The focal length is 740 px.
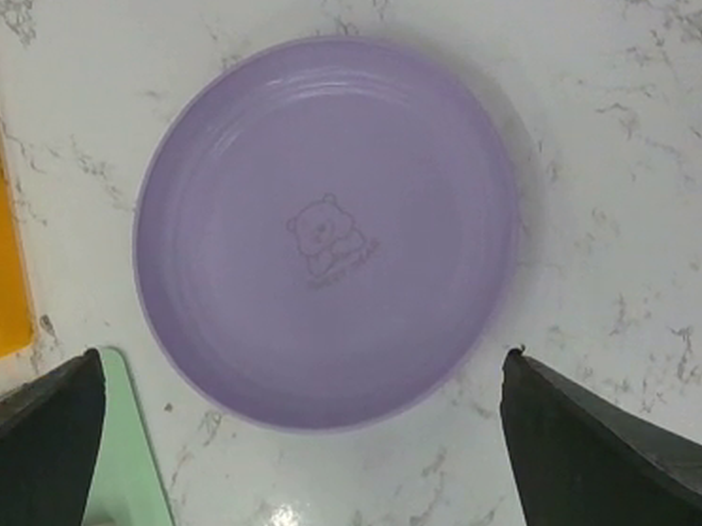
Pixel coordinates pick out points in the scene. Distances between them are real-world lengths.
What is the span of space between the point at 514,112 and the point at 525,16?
0.051 m

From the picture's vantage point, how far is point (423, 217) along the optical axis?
0.374m

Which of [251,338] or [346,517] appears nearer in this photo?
[346,517]

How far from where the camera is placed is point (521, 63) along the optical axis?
37.4cm

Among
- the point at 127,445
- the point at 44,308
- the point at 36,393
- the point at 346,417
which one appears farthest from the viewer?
the point at 44,308

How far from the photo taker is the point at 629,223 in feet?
1.141

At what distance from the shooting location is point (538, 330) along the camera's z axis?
13.82 inches

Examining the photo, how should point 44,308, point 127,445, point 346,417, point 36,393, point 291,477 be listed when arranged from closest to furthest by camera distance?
point 36,393
point 346,417
point 291,477
point 127,445
point 44,308

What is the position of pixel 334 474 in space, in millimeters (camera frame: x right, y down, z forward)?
(-8, 105, 366)

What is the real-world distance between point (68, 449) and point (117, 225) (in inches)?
12.46

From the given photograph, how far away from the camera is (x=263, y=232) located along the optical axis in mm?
396

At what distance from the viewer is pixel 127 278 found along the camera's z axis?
1.365ft

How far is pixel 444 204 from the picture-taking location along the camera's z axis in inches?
14.63

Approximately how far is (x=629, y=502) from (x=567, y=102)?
0.990 feet

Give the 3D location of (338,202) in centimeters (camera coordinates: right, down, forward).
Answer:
(-0.7, -3.1, 38.6)

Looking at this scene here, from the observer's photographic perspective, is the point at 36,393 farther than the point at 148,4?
No

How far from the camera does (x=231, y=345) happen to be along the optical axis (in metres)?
0.385

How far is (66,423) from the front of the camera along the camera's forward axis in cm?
12.3

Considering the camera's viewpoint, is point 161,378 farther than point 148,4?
No

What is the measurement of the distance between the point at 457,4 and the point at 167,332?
8.96 inches

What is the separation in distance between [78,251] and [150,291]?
75 mm

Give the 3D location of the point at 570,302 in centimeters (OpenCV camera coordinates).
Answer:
(10.2, 1.9, 34.9)

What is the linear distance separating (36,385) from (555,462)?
8.7 cm
